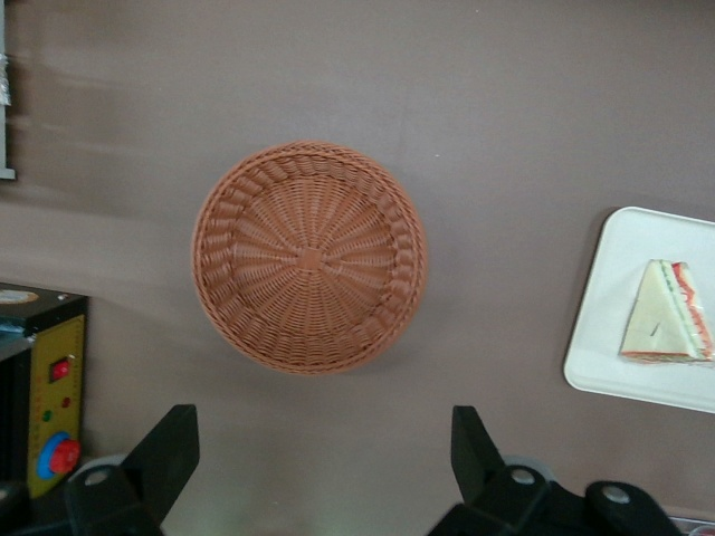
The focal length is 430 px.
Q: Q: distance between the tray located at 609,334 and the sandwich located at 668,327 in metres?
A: 0.076 meters
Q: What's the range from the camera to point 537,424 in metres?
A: 0.637 meters
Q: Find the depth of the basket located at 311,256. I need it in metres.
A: 0.578 meters
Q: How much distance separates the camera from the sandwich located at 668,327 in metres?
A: 0.597 meters
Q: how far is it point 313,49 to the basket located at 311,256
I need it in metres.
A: 0.263 meters
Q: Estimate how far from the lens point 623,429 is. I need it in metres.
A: 0.639 meters
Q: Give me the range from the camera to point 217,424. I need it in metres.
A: 0.636 meters
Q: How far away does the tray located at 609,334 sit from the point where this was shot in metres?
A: 0.611 meters
